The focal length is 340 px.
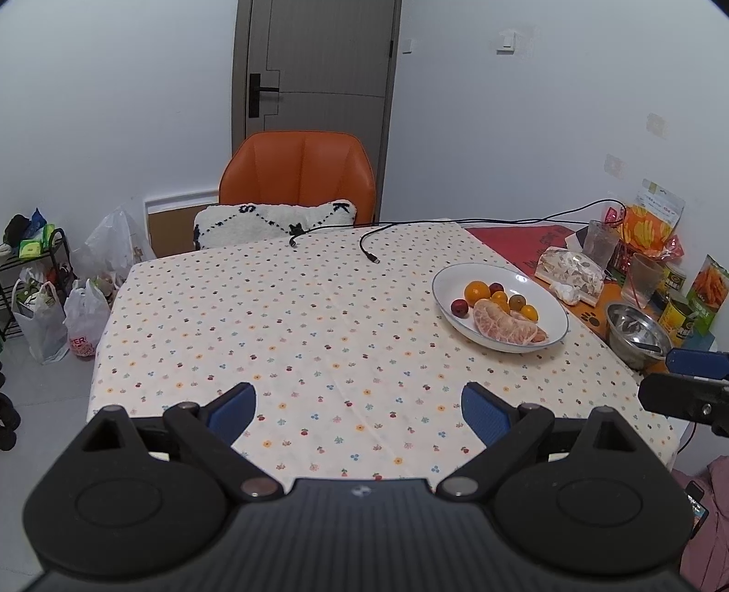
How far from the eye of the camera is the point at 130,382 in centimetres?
31.4

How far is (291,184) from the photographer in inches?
40.48

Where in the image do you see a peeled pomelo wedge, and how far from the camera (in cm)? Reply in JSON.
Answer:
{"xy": [502, 327], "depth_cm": 41.3}

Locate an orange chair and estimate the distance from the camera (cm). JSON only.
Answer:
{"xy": [297, 175], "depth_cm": 102.6}

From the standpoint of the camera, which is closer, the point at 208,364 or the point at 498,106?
the point at 208,364

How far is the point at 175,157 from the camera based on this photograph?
1440mm

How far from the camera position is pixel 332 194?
40.43 inches

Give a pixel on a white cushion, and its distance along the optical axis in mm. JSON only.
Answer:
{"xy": [276, 224], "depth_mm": 942}

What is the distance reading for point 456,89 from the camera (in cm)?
128.3

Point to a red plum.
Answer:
[459, 307]

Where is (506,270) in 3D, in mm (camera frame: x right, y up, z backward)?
(235, 44, -534)

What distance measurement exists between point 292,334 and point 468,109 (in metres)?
1.303

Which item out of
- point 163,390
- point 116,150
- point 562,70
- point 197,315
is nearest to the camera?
point 163,390

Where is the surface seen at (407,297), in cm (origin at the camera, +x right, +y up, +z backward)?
(6.5, -0.3, -51.0)

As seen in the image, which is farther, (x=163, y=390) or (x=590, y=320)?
(x=590, y=320)

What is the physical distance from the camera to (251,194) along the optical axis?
0.983 metres

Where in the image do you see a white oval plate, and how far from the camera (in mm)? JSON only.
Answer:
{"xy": [444, 284], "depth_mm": 497}

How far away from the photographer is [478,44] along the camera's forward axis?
1.082m

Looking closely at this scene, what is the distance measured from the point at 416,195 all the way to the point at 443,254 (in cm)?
119.2

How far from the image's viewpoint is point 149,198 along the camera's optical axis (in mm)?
1474

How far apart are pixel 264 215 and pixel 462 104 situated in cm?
99.8

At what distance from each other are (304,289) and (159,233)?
55.83 inches
